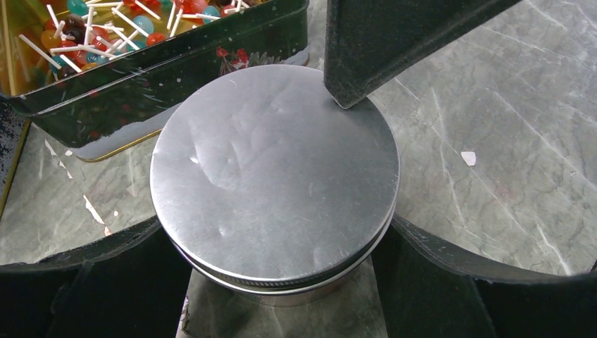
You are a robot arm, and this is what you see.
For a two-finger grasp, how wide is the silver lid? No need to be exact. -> About 80 millimeters.
